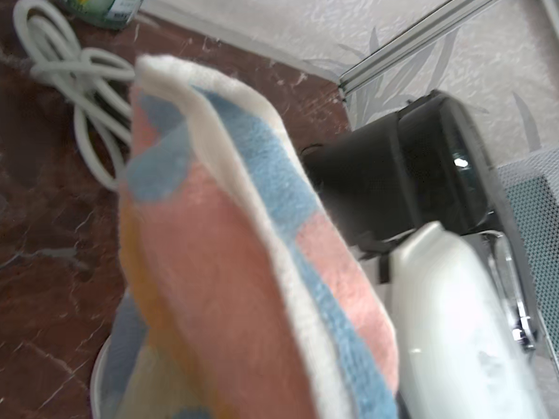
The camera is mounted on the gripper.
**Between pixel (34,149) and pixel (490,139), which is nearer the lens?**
That's pixel (34,149).

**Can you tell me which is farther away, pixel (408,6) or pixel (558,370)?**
It would be pixel (408,6).

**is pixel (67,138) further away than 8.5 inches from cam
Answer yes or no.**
yes

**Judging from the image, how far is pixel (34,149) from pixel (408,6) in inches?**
I get 21 inches.

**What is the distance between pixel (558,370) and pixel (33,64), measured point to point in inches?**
26 inches or so.

